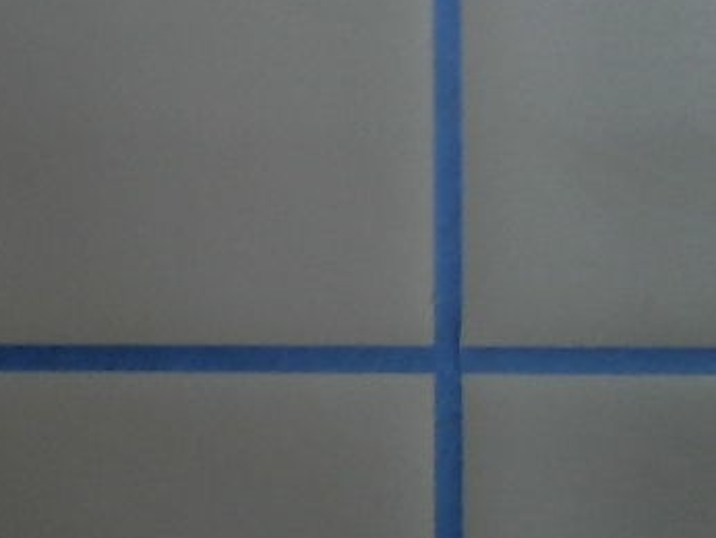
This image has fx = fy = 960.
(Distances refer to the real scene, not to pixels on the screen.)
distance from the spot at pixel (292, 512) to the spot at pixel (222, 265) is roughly 3.6 inches
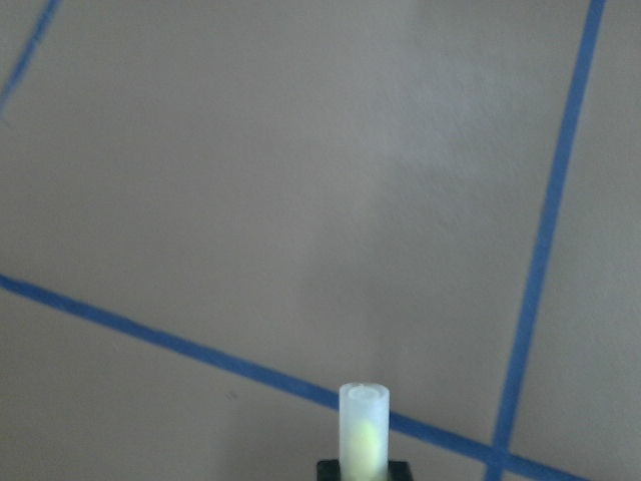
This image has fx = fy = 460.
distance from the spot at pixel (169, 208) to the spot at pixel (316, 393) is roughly 6.2 inches
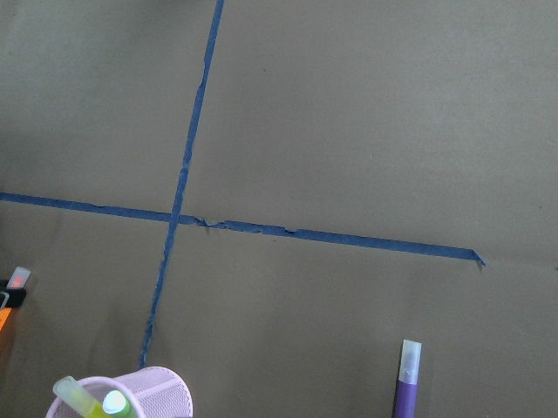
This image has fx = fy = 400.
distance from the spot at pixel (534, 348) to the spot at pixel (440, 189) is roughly 6.4 inches
